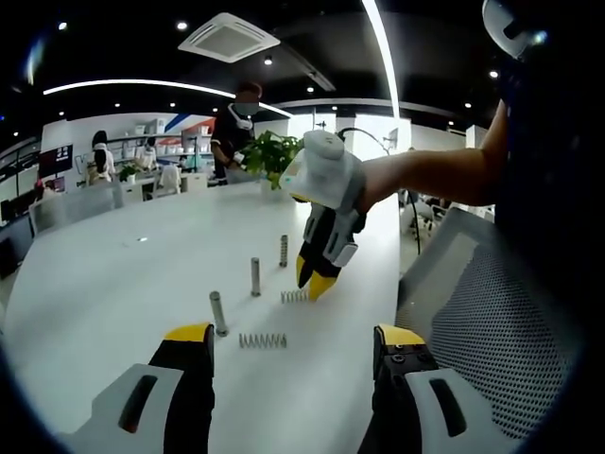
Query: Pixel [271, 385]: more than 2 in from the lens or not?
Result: yep
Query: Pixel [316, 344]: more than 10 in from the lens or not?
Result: nope
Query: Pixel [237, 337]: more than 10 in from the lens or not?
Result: nope
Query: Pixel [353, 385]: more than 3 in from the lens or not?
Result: yep
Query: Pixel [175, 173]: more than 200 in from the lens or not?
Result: nope
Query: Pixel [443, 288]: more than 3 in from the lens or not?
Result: yep
